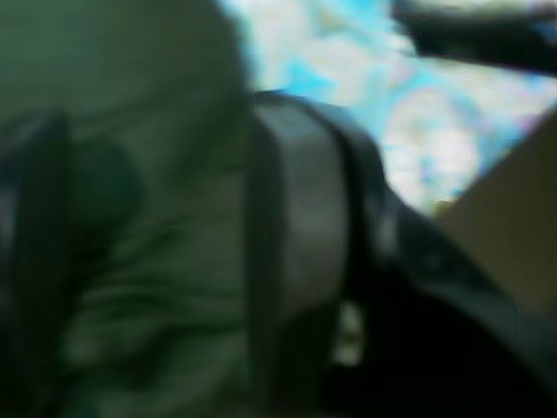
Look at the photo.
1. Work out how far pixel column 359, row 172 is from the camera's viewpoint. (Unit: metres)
0.092
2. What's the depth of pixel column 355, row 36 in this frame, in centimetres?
30.4
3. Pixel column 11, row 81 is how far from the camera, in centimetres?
17.7
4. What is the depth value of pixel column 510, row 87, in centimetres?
38.9
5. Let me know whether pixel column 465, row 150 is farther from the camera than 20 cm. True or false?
true
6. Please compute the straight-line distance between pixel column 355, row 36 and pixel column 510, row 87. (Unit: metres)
0.121
